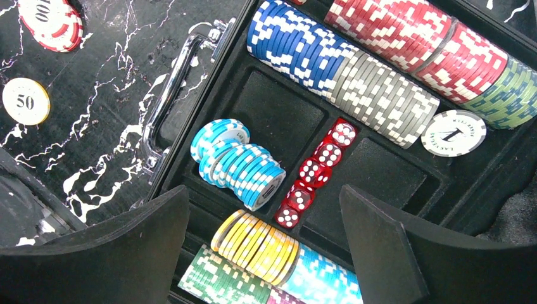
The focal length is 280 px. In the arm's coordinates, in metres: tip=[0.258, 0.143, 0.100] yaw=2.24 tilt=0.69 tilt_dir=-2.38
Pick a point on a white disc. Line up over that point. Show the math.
White disc: pixel (25, 96)
Spot straight below the gripper: (270, 168)
Offset right in the image ≈ -0.216 m
Offset up in the image ≈ 0.055 m
Image right, in the arm's axes = (cos(yaw), sin(yaw)) = (cos(2.24), sin(2.24)) = (-0.620, 0.784)
Image up, in the arm's axes = (-sin(yaw), cos(yaw)) = (-0.784, -0.620)
Move = offset right × image right + offset up × image up = -0.216 × (-0.620, 0.784) + 0.055 × (-0.784, -0.620) = (0.091, -0.203) m
Goal = tip + move = (0.258, 0.143) + (0.091, -0.203) = (0.349, -0.060) m
Distance to move = √(0.091² + (-0.203)²) = 0.222 m
Lined up to begin with (within 0.02 m)? 0.222 ≥ 0.02, so no
